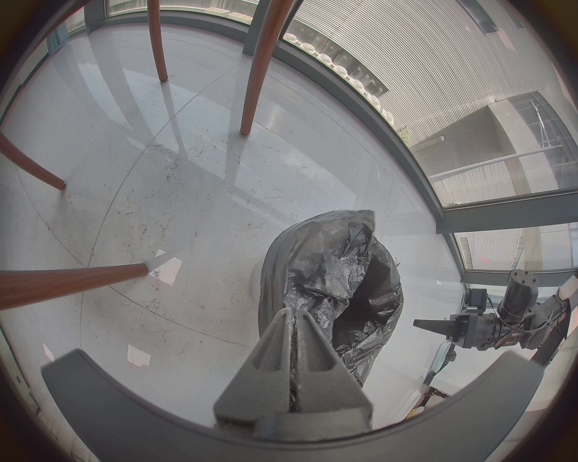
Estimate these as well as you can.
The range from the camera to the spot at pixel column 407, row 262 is 0.65 meters.
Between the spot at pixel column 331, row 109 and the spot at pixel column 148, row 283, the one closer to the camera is the spot at pixel column 148, row 283.
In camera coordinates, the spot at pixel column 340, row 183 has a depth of 0.49 meters.
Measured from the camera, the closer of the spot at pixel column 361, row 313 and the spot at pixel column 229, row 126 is the spot at pixel column 361, row 313.
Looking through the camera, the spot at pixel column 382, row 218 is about 0.57 meters away.
